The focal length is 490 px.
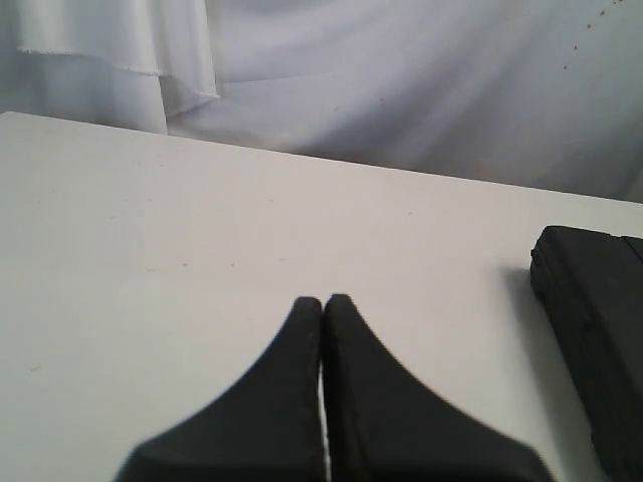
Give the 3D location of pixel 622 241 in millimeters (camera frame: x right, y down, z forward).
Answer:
(279, 21, 460)

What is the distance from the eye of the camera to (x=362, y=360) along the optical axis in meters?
0.086

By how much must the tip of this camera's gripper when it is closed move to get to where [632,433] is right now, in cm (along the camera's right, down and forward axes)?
(18.0, 9.3, 17.0)

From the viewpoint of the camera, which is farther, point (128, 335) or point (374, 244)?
point (374, 244)

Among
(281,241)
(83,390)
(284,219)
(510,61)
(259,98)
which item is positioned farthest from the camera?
(259,98)

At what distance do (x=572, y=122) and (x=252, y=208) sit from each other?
0.579 meters

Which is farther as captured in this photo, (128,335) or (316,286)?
(316,286)

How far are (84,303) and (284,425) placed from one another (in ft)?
1.259

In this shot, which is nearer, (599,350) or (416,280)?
(599,350)

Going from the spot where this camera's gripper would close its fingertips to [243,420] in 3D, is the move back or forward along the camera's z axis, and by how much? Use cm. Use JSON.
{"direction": "back", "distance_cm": 5.5}

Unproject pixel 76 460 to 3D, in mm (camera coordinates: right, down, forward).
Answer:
(-139, 138, 286)

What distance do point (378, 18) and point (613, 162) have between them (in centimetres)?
47.0

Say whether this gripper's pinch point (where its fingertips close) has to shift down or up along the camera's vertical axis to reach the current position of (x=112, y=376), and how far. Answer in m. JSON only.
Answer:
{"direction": "down", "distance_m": 0.075}

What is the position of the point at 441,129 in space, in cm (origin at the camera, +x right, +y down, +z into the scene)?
(20.6, -15.2, 83.8)

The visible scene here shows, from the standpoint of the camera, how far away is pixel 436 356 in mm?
384

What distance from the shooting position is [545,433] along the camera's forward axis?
1.094 feet

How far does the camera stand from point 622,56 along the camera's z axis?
77.1 centimetres

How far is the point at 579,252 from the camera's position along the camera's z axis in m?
0.432

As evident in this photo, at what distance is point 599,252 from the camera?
1.430 feet

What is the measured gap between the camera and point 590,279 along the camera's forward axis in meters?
0.396

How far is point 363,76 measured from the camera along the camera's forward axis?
0.805 meters

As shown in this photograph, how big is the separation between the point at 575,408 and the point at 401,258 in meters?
0.199

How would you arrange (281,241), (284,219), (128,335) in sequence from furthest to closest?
(284,219)
(281,241)
(128,335)

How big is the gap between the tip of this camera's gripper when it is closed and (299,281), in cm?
33.1

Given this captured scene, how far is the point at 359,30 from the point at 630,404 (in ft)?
2.101

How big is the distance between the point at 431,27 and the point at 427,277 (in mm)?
458

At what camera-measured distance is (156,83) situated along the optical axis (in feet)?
2.600
